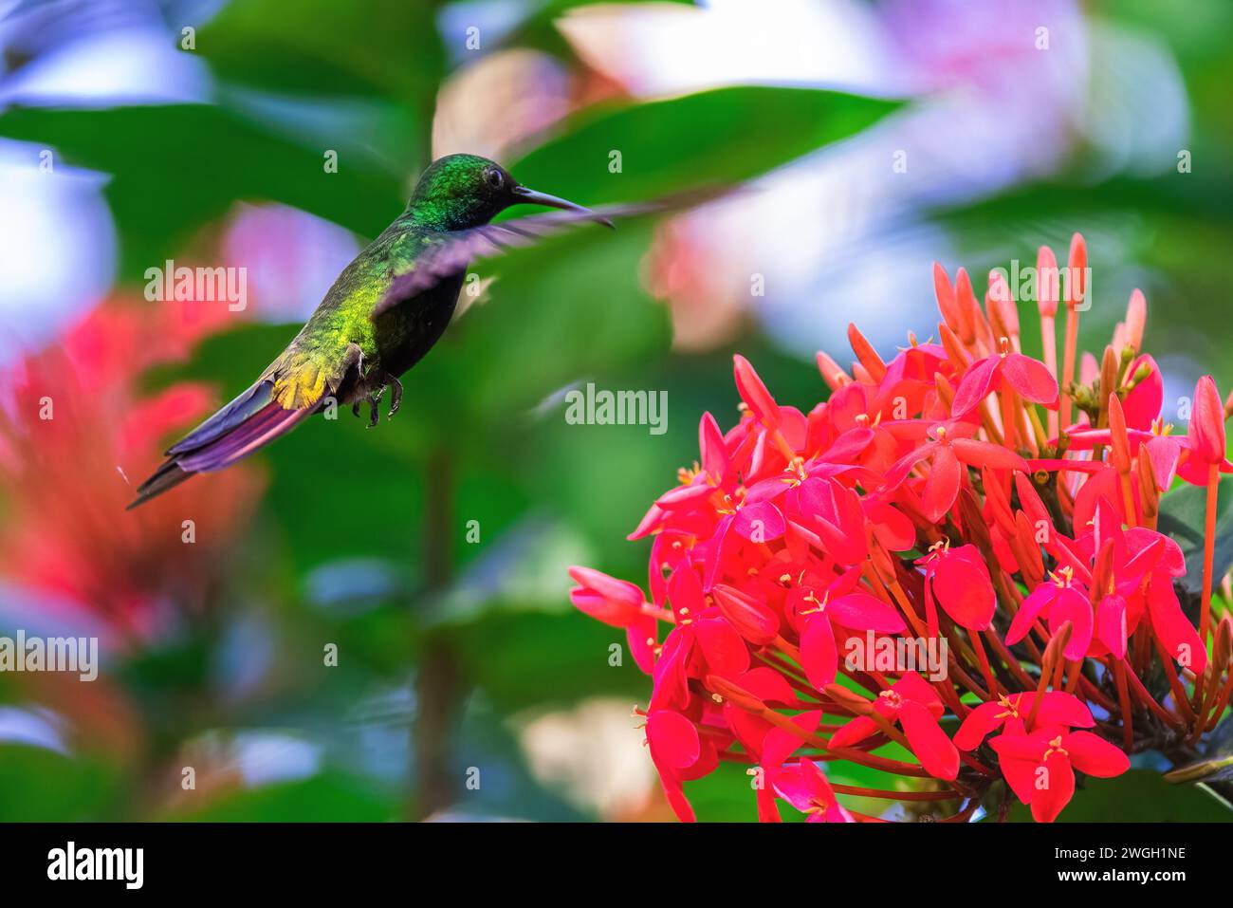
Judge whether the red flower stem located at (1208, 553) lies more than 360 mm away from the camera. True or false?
False
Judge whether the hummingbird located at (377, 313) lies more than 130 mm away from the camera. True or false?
True
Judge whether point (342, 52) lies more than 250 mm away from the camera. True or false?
True
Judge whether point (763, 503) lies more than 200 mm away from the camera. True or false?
True
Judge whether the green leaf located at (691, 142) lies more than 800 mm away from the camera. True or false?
False
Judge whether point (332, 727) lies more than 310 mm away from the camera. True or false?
True
